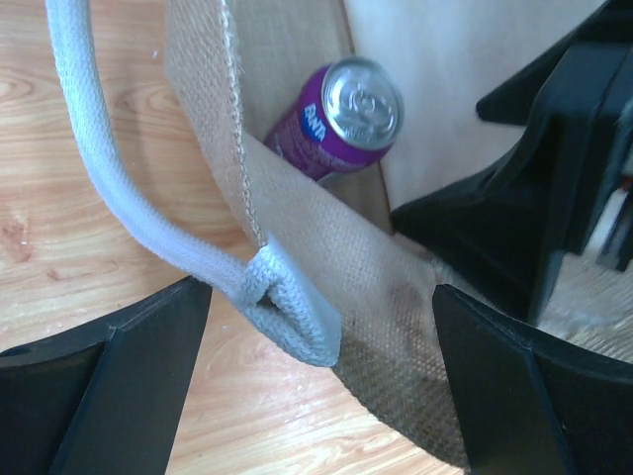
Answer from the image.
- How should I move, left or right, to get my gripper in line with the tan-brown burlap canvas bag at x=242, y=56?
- Left.
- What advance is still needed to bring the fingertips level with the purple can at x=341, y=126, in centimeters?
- 10.2 centimeters.
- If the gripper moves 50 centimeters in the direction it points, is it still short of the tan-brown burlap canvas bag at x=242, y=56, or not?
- Nope.
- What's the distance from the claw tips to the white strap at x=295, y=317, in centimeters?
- 3.7 centimeters.
